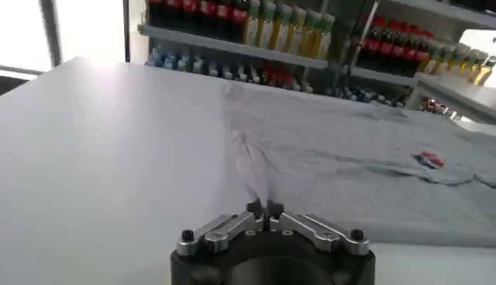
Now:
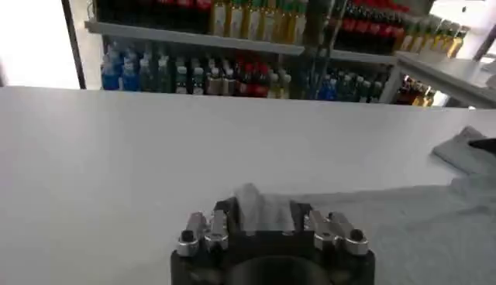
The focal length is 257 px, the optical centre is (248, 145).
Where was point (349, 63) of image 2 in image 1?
[369, 81]
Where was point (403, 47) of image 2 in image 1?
[426, 71]
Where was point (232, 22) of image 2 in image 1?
[262, 34]
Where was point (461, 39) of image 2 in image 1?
[490, 69]
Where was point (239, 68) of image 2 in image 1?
[265, 77]
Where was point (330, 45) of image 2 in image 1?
[352, 63]
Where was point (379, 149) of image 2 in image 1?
[366, 133]
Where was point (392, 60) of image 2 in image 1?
[413, 82]
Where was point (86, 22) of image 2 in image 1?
[139, 26]
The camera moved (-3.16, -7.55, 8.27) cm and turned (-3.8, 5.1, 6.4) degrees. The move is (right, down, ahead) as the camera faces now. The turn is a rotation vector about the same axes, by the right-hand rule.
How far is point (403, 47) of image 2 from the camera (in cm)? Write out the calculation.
Match in image 1: (426, 71)
Lens distortion: small
Corrected for the turn = (426, 71) rotated by (3.8, -5.1, -6.4) degrees = (388, 39)
Disparity in x = 388 - 403 = -15 px
Pixels from centre = 388 - 248 = 140 px
Depth = (focal length * move right - pixels from centre * move ahead) / disparity = (257 * (-3.16) - 140 * 8.27) / (-15) = (-812.12 - 1157.8) / (-15) = -1969.92 / (-15) = 131.3 cm
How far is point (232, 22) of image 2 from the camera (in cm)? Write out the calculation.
Match in image 1: (262, 34)
Lens distortion: small
Corrected for the turn = (262, 34) rotated by (3.8, -5.1, -6.4) degrees = (225, 13)
Disparity in y = 13 - 22 = -9 px, too small to triangulate
Depth by eye ≈ 105.2 cm
